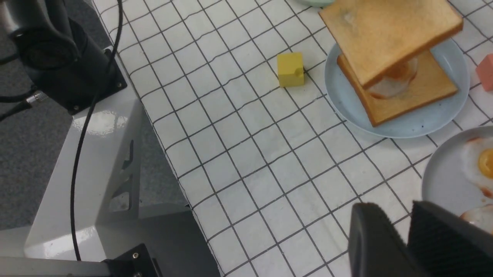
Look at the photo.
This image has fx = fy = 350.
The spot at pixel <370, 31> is 10.4 cm above the table.
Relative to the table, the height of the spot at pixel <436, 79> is 1.8 cm.
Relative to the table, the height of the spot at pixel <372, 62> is 9.7 cm.
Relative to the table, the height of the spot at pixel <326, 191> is 0.0 cm.
